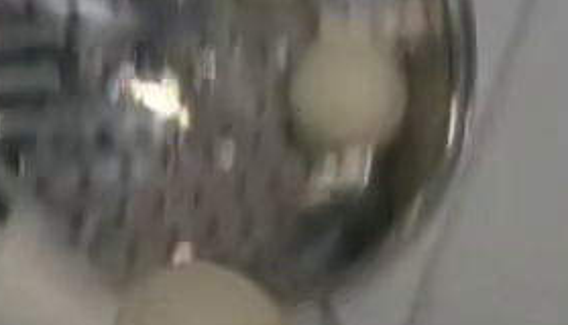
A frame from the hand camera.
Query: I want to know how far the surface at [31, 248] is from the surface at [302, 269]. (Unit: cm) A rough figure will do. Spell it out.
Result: Sixteen centimetres
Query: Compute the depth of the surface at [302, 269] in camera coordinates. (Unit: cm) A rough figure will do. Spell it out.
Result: Thirty-nine centimetres
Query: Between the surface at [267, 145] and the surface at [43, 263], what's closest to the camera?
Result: The surface at [43, 263]
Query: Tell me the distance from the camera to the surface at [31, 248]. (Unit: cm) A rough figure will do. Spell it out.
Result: Twenty-eight centimetres
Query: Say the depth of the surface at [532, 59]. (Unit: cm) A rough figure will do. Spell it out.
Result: Seventy-two centimetres
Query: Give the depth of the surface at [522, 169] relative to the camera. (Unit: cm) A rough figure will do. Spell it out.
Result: Sixty-nine centimetres
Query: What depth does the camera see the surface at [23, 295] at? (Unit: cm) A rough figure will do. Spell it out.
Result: Twenty-eight centimetres
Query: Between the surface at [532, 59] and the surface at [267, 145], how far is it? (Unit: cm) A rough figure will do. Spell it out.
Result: Forty-one centimetres
